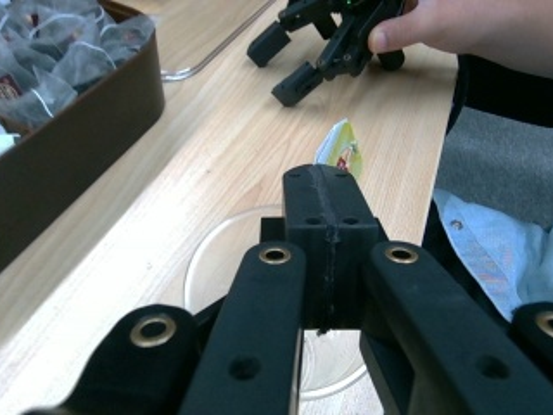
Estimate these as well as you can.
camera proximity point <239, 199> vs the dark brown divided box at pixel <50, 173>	the dark brown divided box at pixel <50, 173>
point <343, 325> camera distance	9.1 centimetres
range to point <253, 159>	29.0 centimetres
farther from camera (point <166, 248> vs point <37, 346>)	point <166, 248>
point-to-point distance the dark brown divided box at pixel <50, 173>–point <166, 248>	7.8 centimetres
